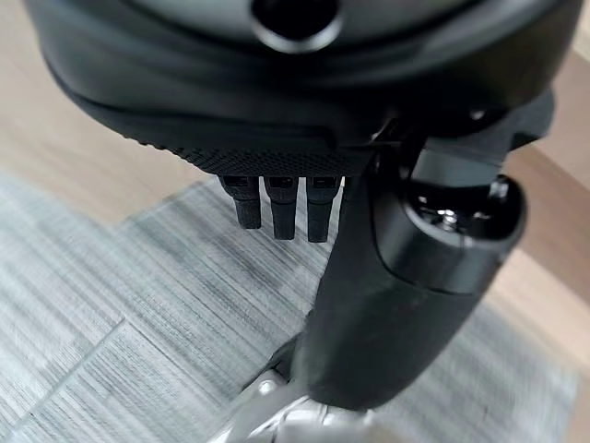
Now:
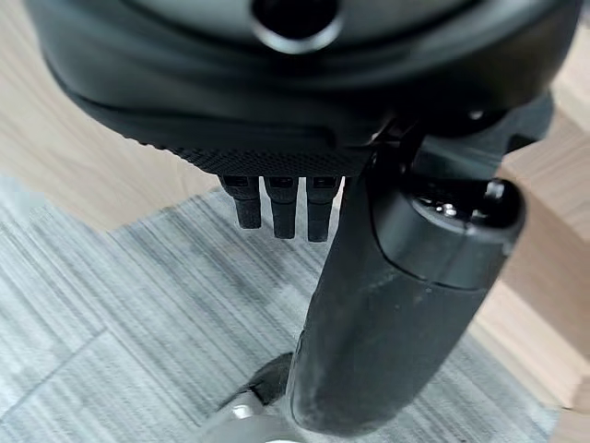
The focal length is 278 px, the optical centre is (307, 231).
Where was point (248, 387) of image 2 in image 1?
[268, 367]
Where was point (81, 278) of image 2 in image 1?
[94, 272]
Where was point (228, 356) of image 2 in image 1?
[245, 339]
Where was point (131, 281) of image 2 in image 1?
[143, 272]
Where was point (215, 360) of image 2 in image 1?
[233, 343]
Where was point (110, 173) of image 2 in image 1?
[109, 163]
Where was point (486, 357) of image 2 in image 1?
[504, 325]
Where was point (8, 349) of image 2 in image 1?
[31, 346]
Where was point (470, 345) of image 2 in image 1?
[486, 313]
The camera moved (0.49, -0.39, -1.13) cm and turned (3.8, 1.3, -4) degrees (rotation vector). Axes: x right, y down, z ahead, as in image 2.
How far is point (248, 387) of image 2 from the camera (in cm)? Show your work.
In image 1: (268, 367)
Lens distortion: small
Without the rotation = (268, 367) rotated by (-3.8, -1.3, 4) degrees = (250, 388)
Disparity in x = 250 - 248 = 2 px, too small to triangulate
Depth by eye: about 49.3 cm
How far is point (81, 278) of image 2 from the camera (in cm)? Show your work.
In image 1: (94, 272)
Lens distortion: small
Without the rotation = (94, 272) rotated by (-3.8, -1.3, 4) degrees = (78, 276)
Disparity in x = 78 - 81 = -3 px, too small to triangulate
Depth by eye: about 52.9 cm
